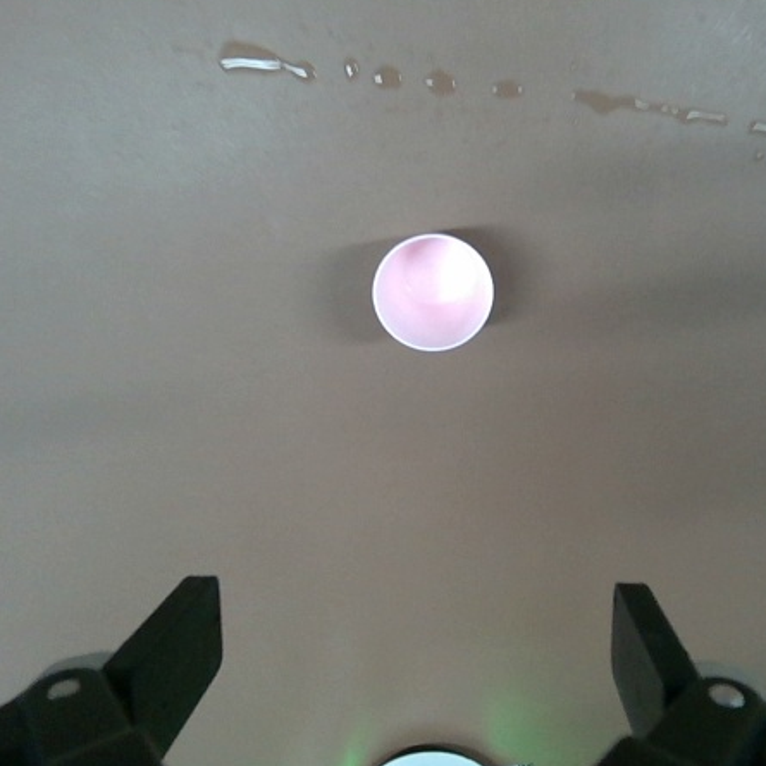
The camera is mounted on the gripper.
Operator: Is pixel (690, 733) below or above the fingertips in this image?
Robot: Below
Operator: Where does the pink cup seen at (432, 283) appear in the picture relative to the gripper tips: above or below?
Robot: Above
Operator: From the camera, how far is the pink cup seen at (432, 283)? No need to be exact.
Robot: 0.50 m
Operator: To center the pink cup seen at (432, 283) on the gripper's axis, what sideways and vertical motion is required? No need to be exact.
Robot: 0.01 m to the left, 0.10 m up
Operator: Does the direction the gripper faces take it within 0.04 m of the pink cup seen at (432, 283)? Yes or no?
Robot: No
